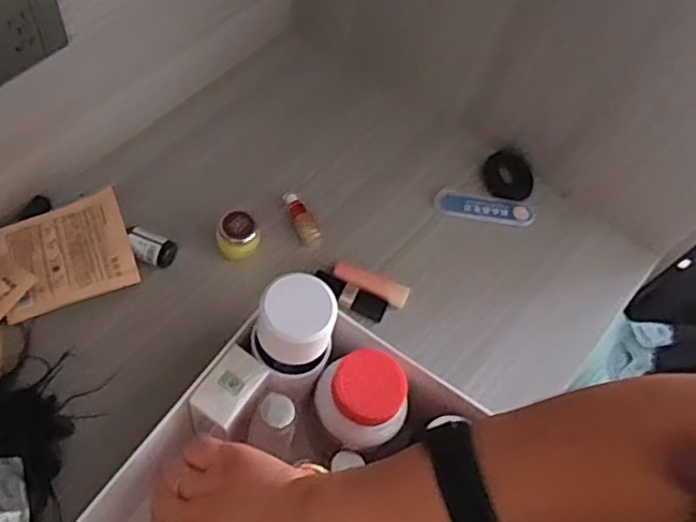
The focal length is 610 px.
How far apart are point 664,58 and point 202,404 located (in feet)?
1.518

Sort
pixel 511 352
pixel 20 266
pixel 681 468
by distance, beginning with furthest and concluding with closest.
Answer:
1. pixel 511 352
2. pixel 20 266
3. pixel 681 468

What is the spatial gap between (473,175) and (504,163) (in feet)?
0.132

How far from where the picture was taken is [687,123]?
58.5cm

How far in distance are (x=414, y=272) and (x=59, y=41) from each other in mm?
400

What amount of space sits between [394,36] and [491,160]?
172 mm

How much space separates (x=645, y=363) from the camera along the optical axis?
873 mm

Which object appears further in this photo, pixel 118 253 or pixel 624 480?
pixel 118 253

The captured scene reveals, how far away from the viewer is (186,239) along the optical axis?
23.74 inches

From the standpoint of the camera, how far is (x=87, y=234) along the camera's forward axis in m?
0.561

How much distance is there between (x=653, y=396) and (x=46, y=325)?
462mm

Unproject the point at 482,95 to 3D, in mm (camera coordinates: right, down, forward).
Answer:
(133, -171, 657)

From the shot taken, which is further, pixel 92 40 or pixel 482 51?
pixel 482 51

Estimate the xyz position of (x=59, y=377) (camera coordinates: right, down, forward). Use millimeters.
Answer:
(-250, 102, 500)

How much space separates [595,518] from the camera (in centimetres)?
30.5

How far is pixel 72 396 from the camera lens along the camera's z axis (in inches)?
19.63

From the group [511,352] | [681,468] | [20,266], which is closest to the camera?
[681,468]

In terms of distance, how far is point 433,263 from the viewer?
2.137 feet

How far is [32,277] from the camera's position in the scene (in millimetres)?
524

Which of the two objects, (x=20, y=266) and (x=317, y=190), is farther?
(x=317, y=190)

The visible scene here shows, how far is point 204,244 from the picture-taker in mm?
600

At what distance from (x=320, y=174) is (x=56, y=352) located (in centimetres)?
32.2

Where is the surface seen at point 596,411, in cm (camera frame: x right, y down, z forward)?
(11.1, 6.9, 31.1)
